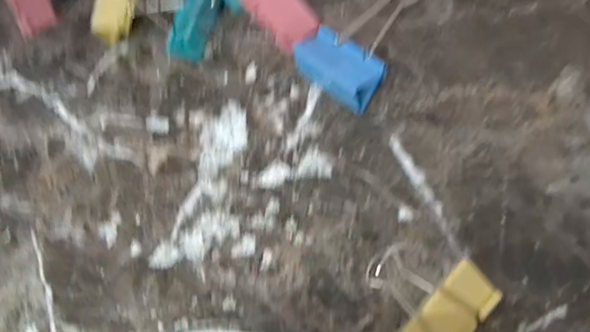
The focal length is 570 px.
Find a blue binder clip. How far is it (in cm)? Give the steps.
Pixel: (330, 59)
Endpoints: (305, 41), (374, 91)
Span in the image = √((374 - 305)² + (91 - 41)²) = 85 px
True span ≈ 4.9 cm
Distance from the camera = focal length · true span / span in the image = 570 · 4.9 / 85 = 32.9 cm
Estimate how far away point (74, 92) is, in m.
0.401
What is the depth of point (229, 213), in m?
0.328
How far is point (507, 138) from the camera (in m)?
0.286
